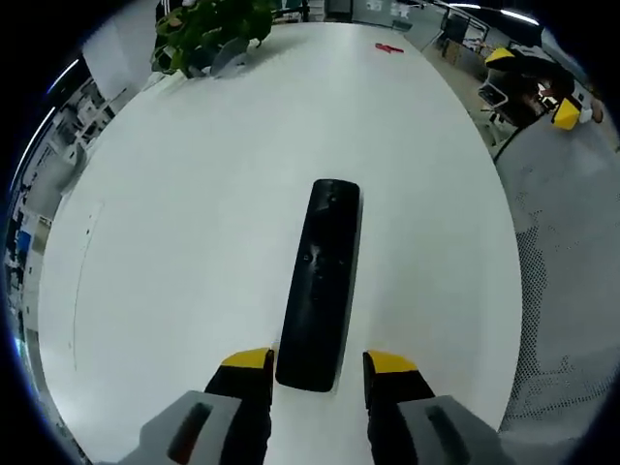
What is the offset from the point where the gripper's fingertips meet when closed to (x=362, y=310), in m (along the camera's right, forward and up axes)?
(0.031, 0.010, 0.009)

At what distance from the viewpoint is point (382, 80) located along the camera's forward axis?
251mm

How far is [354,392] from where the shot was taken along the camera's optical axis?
0.11m

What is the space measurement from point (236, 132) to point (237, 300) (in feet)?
0.63

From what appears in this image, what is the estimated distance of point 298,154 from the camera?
18.2 cm

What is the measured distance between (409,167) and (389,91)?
0.578 feet

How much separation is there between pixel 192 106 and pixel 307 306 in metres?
0.39

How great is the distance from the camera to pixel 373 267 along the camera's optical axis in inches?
5.68

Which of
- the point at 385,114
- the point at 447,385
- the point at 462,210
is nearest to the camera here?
the point at 447,385

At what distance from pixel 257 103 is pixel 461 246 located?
0.995ft

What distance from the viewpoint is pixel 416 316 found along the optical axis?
0.13 metres

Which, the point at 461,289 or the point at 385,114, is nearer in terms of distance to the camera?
the point at 461,289

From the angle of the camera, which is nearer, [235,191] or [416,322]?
[416,322]

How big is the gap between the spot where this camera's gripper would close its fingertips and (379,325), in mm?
43

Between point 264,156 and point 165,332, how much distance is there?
0.619 ft

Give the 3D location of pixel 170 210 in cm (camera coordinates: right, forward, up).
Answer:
(-15.5, 16.5, 4.0)

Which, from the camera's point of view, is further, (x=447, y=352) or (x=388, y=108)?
(x=388, y=108)

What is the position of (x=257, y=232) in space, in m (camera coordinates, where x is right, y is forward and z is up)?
(-0.050, 0.154, 0.013)

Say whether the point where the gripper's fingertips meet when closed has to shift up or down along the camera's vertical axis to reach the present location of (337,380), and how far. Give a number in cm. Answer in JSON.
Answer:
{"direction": "down", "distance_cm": 3.8}

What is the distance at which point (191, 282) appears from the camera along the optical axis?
0.462 ft

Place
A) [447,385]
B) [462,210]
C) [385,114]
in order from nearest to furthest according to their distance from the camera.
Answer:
[447,385]
[462,210]
[385,114]

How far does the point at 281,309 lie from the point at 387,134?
0.21 meters

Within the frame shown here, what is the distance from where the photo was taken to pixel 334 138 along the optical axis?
190 mm

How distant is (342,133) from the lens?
193 millimetres

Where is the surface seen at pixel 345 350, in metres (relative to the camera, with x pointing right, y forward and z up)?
(0.016, 0.125, -0.067)

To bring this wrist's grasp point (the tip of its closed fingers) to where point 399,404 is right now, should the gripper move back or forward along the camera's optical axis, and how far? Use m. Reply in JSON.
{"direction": "back", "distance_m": 0.071}

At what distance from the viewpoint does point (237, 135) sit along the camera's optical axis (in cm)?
19.8
